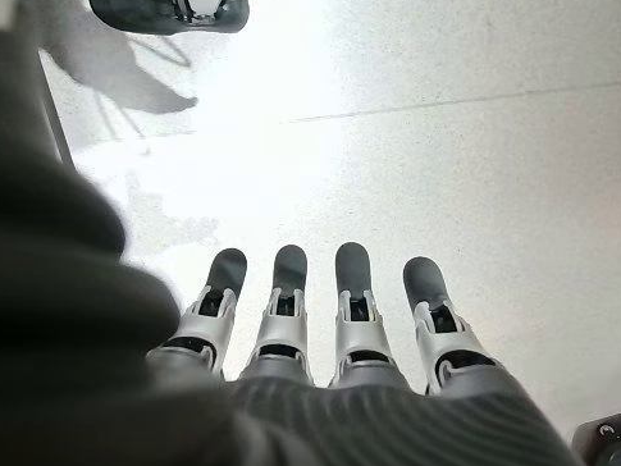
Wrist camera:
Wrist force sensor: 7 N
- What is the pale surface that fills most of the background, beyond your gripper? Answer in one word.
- Floor
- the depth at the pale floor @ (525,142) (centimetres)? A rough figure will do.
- Looking through the camera, the pale floor @ (525,142) is about 63 centimetres away.
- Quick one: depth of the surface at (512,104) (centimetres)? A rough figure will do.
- The depth of the surface at (512,104) is 61 centimetres.
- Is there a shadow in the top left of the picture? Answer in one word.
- Yes
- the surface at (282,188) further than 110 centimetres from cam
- No
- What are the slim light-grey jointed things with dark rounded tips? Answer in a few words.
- Your robotic fingers
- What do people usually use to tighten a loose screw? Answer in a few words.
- A screwdriver
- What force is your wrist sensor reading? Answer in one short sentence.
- My wrist force sensor reads 7 N.
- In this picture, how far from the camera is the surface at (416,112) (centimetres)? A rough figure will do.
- The depth of the surface at (416,112) is 58 centimetres.
